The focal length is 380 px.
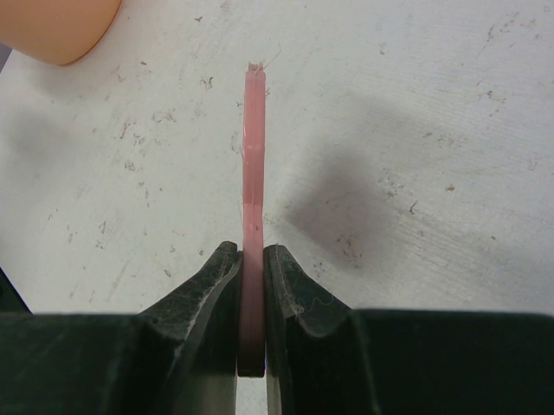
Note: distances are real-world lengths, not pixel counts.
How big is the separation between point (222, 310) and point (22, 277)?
0.521m

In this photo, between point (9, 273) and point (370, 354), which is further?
point (9, 273)

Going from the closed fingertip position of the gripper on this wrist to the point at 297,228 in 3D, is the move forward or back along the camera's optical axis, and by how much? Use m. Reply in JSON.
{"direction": "forward", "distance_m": 0.168}

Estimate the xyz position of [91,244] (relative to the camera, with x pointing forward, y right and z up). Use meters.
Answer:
(0.435, -0.221, -0.044)

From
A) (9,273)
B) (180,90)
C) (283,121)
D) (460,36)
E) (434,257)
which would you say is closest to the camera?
(434,257)

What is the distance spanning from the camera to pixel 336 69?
33.8 centimetres

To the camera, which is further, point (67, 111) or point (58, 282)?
point (67, 111)

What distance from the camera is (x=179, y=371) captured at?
0.048m

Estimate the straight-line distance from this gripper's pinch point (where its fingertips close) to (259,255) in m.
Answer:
0.015

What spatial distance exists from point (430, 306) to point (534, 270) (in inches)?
2.57

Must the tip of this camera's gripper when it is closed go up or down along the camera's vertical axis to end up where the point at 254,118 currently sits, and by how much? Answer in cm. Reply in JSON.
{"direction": "up", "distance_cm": 5.9}

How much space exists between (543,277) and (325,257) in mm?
141

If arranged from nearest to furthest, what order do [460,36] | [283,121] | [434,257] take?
[434,257]
[460,36]
[283,121]

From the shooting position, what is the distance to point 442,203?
0.270m

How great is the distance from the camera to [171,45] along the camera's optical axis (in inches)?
17.87

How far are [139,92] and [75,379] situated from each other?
0.487 metres

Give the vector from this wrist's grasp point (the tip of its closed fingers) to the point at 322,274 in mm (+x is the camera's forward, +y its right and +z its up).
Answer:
(148, 45, -35)

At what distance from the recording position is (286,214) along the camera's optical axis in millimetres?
325

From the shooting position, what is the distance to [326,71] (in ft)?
1.121

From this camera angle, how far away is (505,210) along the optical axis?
252 mm

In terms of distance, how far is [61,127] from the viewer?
52.9cm

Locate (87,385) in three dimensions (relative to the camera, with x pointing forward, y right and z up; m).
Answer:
(0.028, -0.015, -0.014)

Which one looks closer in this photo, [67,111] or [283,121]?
[283,121]

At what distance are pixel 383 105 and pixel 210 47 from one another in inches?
8.66

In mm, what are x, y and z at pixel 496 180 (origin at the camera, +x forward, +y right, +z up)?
(258, 148, 18)

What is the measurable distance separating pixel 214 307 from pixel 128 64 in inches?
19.41

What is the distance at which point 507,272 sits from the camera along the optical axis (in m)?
0.243
